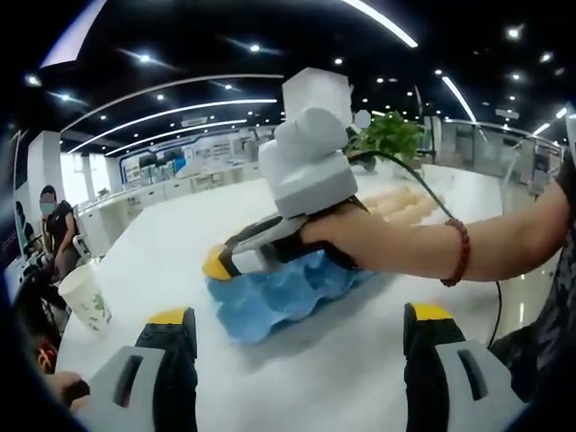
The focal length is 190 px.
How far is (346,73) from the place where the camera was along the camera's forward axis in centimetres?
322.2

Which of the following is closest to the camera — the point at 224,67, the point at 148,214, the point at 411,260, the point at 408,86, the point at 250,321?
the point at 411,260

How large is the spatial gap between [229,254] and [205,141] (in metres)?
5.829

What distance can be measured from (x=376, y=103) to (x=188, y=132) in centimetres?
529.9

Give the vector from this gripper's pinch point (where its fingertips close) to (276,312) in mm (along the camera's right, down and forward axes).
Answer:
(-15, 35, 36)

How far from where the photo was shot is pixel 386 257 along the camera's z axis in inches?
5.57

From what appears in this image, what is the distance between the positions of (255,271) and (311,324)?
80 mm

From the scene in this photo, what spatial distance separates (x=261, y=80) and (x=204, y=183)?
2871mm

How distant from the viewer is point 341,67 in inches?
122.31

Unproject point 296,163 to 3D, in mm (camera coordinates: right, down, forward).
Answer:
(0, -41, 137)

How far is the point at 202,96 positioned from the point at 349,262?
513.0 cm

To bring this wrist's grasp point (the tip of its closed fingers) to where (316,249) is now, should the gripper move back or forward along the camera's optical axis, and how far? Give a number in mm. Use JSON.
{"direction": "forward", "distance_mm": 42}

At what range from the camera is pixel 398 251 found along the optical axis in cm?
13.7

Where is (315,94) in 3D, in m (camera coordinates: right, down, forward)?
(0.364, -2.391, 3.069)

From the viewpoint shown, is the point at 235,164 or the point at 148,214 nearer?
the point at 148,214

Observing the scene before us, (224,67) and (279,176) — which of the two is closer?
(279,176)

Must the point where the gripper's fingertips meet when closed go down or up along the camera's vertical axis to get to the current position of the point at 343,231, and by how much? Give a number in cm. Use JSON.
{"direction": "up", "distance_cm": 4.1}

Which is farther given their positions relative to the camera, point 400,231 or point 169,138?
point 169,138

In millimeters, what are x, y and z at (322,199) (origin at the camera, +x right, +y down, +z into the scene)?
(20, -15, 143)

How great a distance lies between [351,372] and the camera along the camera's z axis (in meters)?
0.114

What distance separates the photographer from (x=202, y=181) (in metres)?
2.763

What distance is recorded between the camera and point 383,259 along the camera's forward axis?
0.471 ft

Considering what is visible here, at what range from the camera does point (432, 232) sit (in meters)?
0.132

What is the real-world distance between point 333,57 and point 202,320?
4319 millimetres

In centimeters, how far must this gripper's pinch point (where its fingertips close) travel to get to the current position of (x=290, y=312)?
4.9

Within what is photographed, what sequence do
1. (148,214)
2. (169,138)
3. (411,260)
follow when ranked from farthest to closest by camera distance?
(169,138) → (148,214) → (411,260)

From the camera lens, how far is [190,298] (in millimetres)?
213
